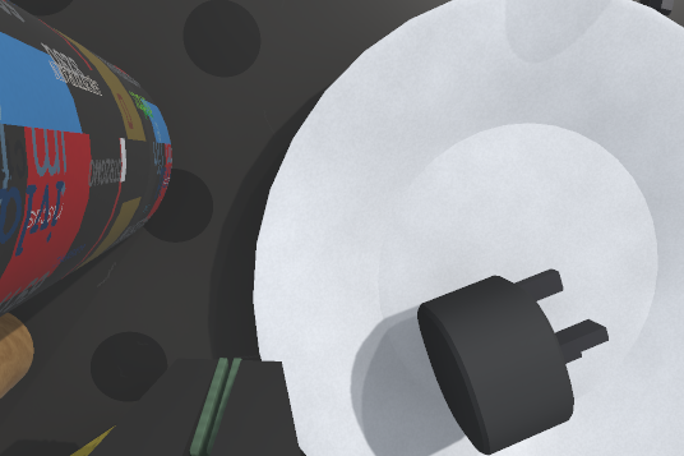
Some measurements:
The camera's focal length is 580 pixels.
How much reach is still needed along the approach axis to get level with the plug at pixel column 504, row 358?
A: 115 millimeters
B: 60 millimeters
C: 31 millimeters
C
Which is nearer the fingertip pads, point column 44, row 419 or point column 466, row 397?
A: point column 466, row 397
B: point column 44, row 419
A
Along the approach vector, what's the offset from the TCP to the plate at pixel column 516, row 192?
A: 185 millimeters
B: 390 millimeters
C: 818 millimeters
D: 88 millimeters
D
